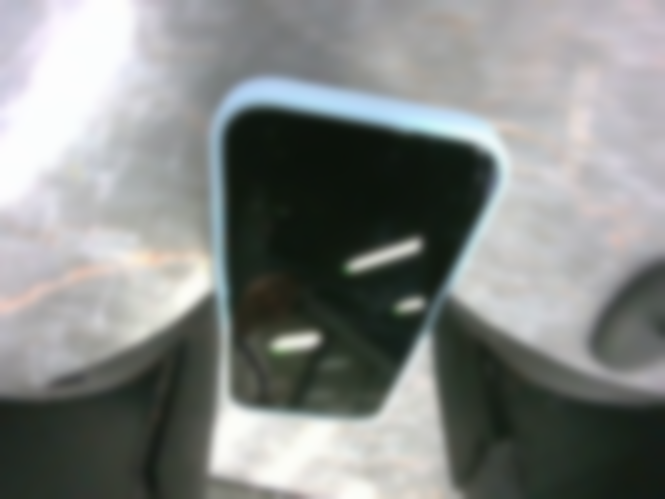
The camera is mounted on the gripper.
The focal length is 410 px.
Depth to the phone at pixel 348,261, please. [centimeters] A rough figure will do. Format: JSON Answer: {"result_cm": 12}
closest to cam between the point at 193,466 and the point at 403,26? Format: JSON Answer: {"result": "point at 193,466"}
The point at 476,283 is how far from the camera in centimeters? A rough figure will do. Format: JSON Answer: {"result_cm": 26}
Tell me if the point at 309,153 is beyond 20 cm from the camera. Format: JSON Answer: {"result": false}
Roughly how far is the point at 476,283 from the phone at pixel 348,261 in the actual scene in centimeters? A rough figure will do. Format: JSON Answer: {"result_cm": 16}
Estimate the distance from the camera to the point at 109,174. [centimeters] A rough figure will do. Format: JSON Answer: {"result_cm": 16}
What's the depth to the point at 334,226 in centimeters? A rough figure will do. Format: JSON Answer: {"result_cm": 12}
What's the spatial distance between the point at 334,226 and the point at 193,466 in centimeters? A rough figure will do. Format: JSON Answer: {"result_cm": 7}
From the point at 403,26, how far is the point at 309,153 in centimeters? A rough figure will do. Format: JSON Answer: {"result_cm": 11}
